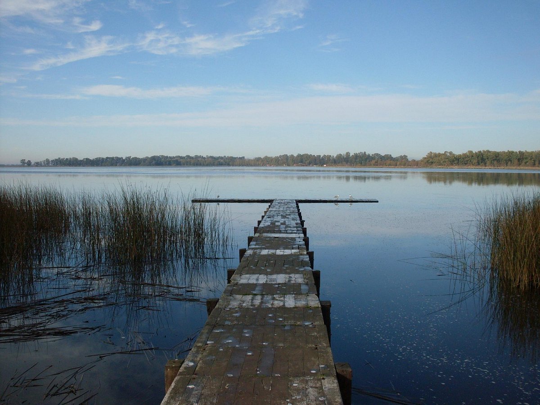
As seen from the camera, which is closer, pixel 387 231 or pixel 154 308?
pixel 154 308

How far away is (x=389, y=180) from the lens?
32438 mm

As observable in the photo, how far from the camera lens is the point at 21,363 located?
3.92 metres

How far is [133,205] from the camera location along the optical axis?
7852mm

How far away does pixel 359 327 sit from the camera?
4.85 meters

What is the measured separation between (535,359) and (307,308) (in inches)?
93.2

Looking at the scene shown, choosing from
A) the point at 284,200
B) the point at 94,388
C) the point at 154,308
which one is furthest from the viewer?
the point at 284,200

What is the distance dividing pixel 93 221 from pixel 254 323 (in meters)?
6.57

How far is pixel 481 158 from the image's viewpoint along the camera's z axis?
69.2 m

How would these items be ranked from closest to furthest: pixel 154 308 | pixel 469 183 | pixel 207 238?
1. pixel 154 308
2. pixel 207 238
3. pixel 469 183

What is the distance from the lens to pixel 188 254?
8.17 meters

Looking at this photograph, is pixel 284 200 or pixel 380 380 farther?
pixel 284 200

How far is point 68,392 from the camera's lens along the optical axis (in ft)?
11.4

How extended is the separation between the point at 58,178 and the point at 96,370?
31032mm

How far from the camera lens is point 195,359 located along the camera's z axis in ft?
8.46

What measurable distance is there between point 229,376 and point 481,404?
218 cm

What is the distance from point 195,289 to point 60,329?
2.01 metres

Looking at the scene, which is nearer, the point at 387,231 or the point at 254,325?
the point at 254,325

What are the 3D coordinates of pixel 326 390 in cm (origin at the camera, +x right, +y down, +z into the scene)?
(29, 98, 224)

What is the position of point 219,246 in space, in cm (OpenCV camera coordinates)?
(-104, 91, 899)

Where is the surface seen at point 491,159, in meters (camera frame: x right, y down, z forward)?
(34.65, -6.72, 67.56)

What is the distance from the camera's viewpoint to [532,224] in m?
6.11

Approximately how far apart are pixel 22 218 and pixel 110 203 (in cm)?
158
